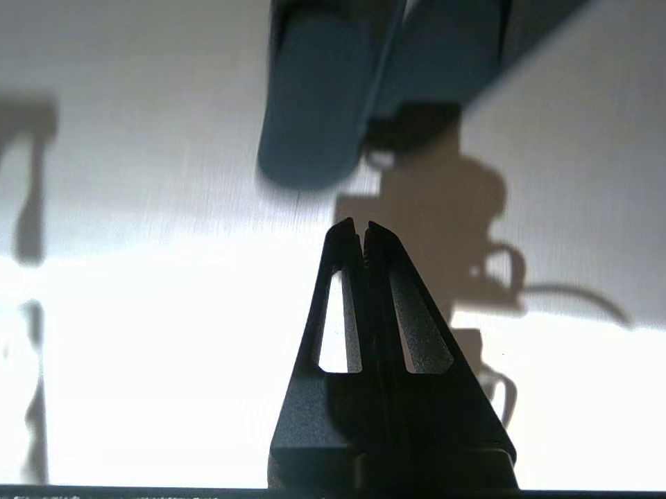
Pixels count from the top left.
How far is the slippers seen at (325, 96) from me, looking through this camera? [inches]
Approx. 13.3 in.
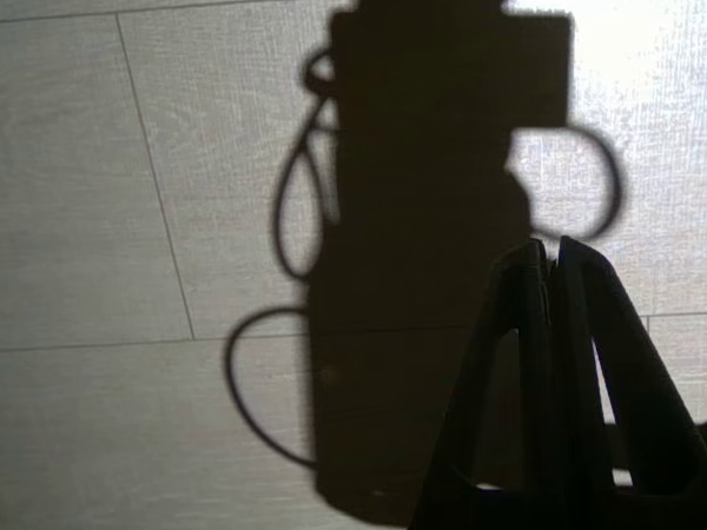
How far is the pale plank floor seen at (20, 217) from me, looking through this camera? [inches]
Approx. 19.8 in.
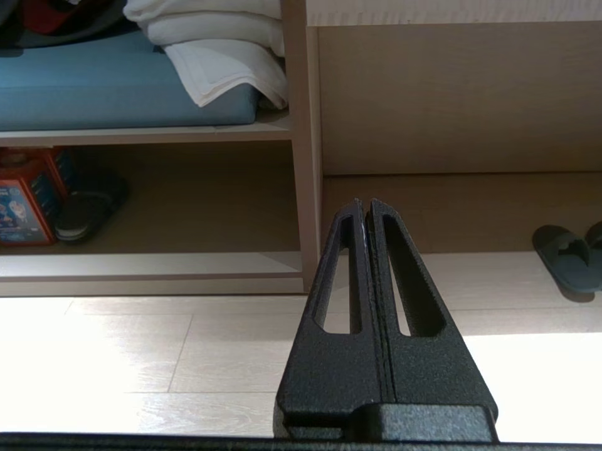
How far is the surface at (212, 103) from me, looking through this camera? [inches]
Approx. 28.4 in.
